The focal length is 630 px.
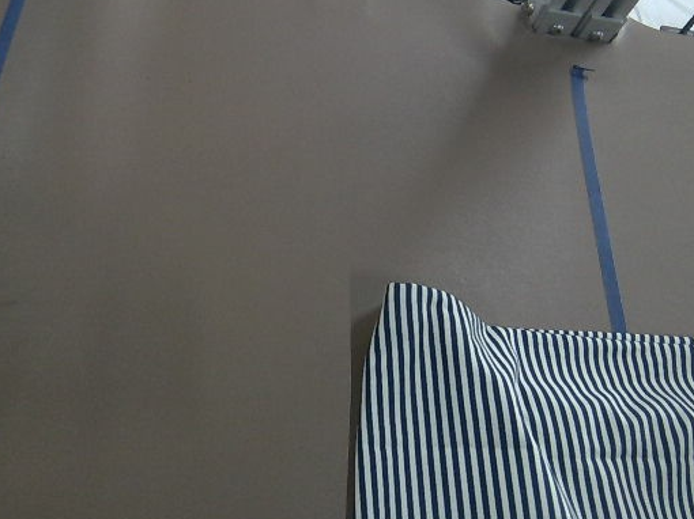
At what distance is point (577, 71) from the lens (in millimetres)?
482

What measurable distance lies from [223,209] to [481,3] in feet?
0.890

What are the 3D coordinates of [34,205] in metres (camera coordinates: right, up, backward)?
(-0.180, 0.031, -0.355)

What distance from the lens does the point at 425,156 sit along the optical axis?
1.384ft

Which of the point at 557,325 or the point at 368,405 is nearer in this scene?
the point at 368,405

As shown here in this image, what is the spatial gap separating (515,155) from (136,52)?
0.264 metres

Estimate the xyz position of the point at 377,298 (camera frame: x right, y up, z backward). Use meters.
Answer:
(0.018, -0.023, -0.372)

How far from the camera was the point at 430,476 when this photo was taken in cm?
32.9

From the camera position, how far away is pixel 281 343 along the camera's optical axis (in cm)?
34.9

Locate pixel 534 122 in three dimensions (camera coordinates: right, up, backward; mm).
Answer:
(131, 96, -452)

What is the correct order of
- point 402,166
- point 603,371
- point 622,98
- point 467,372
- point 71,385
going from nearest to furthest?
point 71,385 < point 467,372 < point 603,371 < point 402,166 < point 622,98

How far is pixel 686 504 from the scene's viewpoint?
0.349 metres

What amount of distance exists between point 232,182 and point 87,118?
99mm

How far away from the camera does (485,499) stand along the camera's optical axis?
32.7cm

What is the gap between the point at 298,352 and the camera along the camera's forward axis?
34.9cm

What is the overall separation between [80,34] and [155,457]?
0.281m

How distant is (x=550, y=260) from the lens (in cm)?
40.6

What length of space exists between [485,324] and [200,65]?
0.819 feet

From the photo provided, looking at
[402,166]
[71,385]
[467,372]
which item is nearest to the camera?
[71,385]

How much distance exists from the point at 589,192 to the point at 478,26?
15.4 centimetres

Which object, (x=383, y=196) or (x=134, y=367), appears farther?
(x=383, y=196)

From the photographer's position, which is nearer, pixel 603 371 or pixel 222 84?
pixel 603 371

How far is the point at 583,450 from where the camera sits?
1.146 feet
